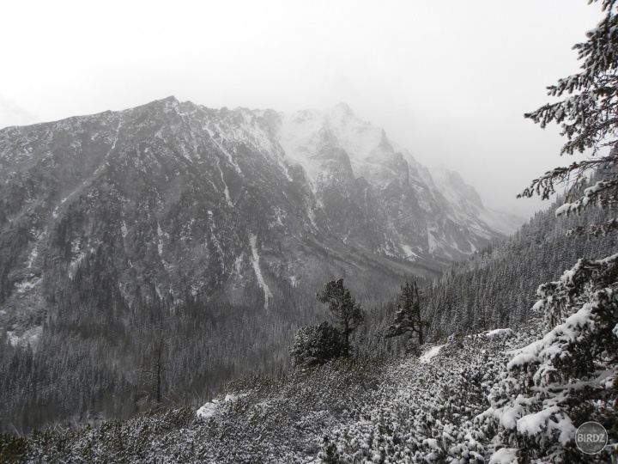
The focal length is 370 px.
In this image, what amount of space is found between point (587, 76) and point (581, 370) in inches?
190

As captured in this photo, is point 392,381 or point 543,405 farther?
point 392,381

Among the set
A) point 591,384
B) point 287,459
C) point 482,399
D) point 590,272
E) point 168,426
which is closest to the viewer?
point 591,384

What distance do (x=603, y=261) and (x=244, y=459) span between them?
1329cm

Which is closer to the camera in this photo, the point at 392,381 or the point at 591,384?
the point at 591,384

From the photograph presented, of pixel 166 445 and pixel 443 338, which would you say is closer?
pixel 166 445

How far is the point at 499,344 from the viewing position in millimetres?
17359

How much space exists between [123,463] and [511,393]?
15.4 metres

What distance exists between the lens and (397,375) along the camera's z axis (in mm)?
21016

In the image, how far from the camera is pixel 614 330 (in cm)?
516

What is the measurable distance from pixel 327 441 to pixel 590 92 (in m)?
9.77

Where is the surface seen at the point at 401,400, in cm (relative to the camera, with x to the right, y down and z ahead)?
(348, 636, 1389)

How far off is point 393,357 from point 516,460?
94.9 ft

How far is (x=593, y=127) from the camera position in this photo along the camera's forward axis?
6.41 metres

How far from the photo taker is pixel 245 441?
15148mm

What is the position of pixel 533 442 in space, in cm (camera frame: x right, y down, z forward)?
(295, 277, 485)

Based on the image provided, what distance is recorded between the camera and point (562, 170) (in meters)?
6.58

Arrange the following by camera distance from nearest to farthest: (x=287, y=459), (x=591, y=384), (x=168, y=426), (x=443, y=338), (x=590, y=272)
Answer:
(x=591, y=384)
(x=590, y=272)
(x=287, y=459)
(x=168, y=426)
(x=443, y=338)

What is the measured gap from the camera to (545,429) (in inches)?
189

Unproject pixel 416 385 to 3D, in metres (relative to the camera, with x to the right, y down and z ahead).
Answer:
(4.51, 6.42, 15.45)

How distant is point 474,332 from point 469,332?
1694mm

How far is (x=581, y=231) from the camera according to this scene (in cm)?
657

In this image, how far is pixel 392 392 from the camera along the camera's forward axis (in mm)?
17375
